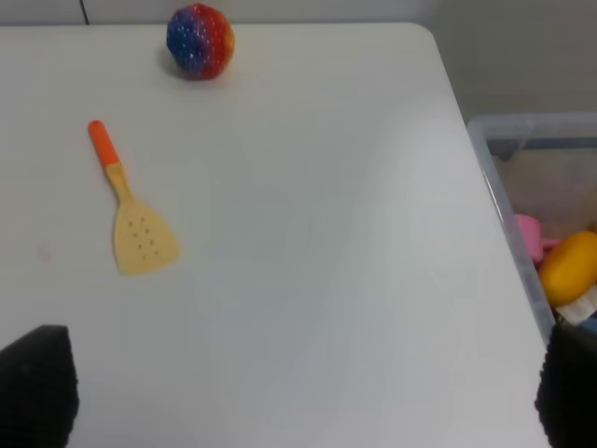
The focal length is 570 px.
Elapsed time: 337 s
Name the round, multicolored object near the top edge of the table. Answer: It is a small ball with red, blue and yellow coloring.
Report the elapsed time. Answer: 337 s
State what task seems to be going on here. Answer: Possibly tidying toys into a bin
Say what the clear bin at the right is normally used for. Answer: It is normally used for storing and carrying loose items.
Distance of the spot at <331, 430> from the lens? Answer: 393mm
